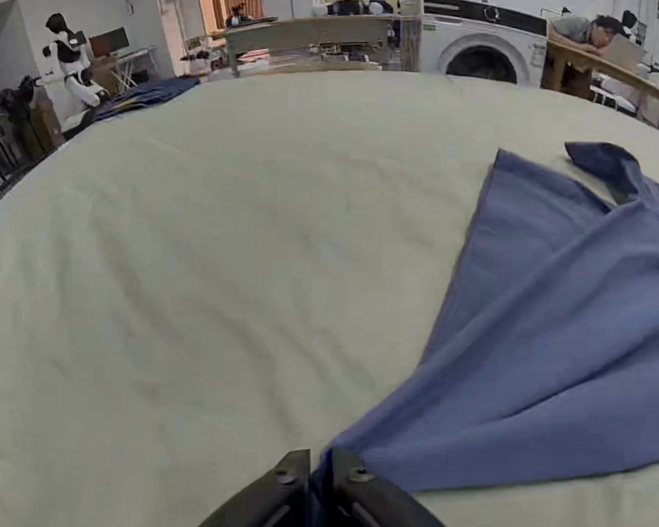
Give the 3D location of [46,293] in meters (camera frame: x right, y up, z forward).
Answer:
(-0.260, -0.017, 0.225)

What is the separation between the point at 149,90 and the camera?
2.442 ft

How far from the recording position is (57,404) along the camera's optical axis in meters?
0.149

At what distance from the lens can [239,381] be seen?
16.5cm

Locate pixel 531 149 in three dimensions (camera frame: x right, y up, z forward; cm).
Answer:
(29.1, 17.4, 40.1)

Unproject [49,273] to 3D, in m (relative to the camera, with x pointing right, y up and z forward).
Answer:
(-0.275, 0.001, 0.244)

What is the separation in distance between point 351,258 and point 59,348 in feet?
0.756

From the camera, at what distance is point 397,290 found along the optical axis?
206mm

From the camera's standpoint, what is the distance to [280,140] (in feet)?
1.340

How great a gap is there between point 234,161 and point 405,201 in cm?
20.7

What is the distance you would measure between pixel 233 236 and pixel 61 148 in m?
0.725

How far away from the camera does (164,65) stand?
4.494m

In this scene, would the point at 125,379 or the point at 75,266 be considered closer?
the point at 125,379

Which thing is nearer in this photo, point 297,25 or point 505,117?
point 505,117

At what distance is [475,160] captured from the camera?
1.166 feet

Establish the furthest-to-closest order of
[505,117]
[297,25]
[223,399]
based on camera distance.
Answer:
[297,25]
[505,117]
[223,399]

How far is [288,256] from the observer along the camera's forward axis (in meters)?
0.235

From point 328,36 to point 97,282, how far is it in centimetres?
147.0

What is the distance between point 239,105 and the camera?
58.1cm

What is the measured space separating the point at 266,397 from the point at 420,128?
0.415m

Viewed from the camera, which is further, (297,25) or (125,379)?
(297,25)

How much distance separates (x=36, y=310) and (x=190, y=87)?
2.787ft

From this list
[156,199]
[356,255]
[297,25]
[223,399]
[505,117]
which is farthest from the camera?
[297,25]
